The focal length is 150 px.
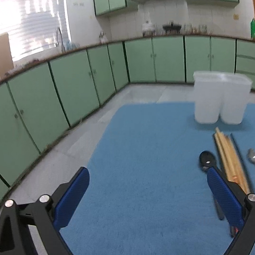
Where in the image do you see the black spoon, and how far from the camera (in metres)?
(205, 161), 0.230 metres

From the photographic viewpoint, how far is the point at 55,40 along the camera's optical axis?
1.563 metres

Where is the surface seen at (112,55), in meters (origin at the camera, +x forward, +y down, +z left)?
(1.849, -0.984, 0.236)

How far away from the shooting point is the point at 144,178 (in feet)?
0.807

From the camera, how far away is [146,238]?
0.511ft

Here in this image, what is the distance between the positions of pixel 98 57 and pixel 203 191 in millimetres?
1759

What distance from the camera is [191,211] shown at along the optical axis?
0.174 m

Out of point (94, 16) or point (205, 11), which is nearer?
point (205, 11)

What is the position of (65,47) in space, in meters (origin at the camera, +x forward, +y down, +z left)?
(1.695, -1.105, 0.915)

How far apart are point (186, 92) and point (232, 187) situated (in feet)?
6.216

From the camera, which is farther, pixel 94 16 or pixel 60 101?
pixel 94 16

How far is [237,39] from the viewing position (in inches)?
48.23

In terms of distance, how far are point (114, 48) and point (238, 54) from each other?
1.730 metres

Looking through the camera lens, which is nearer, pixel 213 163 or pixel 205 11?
pixel 213 163

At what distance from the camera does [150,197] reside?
212mm

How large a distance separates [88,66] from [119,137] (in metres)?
1.387

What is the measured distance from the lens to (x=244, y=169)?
0.199 metres

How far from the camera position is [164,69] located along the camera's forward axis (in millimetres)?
2009
